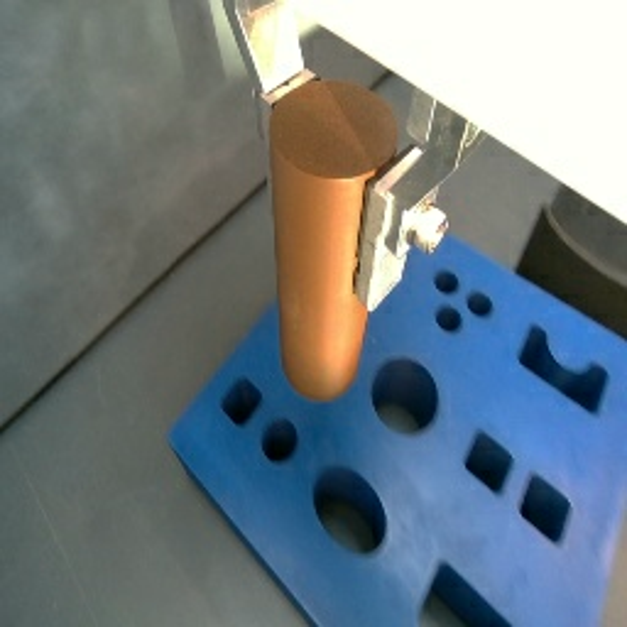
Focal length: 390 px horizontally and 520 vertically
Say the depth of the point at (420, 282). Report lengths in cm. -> I'd say 28.9 centimetres.
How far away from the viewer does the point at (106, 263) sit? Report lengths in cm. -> I'd estimate 33.8 centimetres.
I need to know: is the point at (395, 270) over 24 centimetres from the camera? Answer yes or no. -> No
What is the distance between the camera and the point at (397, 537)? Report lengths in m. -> Around 0.207 metres.
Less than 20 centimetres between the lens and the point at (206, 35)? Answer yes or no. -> No
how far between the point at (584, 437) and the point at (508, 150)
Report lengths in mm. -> 301 millimetres
